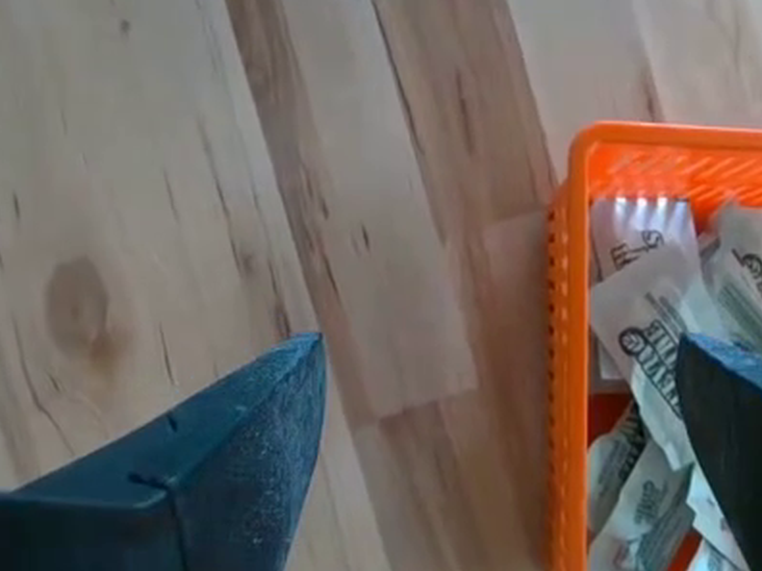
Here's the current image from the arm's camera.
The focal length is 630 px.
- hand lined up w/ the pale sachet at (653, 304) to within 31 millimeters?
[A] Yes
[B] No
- [B]
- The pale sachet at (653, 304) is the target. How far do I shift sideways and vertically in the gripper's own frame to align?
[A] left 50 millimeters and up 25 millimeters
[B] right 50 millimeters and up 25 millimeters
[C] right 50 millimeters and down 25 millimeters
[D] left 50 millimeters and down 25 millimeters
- [C]
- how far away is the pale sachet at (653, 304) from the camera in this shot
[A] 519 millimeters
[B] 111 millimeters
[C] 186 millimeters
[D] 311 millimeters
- [C]
